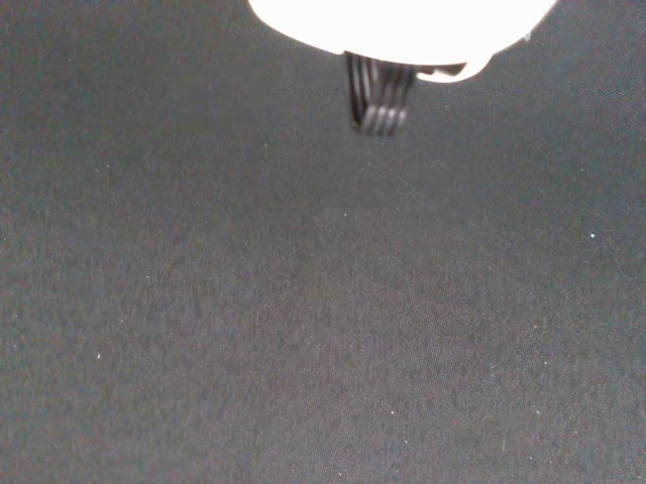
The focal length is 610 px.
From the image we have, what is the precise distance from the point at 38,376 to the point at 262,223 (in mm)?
107

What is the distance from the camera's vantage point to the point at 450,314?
231 millimetres

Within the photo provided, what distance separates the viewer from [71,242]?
23.5 centimetres

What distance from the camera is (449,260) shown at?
0.229 meters

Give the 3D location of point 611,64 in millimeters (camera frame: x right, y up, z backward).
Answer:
(100, 63, -218)

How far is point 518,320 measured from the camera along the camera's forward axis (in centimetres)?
23.0

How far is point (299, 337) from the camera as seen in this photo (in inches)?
9.25

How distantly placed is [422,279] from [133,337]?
112 mm

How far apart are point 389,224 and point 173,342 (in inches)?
3.71

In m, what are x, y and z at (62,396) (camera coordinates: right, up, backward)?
(-0.103, -0.060, -0.242)

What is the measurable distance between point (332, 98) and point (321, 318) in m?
0.082

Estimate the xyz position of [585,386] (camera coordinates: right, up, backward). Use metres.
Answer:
(0.097, -0.054, -0.232)

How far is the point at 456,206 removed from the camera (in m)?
0.227

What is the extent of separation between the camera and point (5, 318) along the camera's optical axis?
9.45 inches

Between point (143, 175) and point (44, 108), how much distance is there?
0.044 meters

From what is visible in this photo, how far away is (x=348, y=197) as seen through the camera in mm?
228

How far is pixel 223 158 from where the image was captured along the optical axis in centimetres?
22.9

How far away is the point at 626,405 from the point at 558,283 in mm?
53
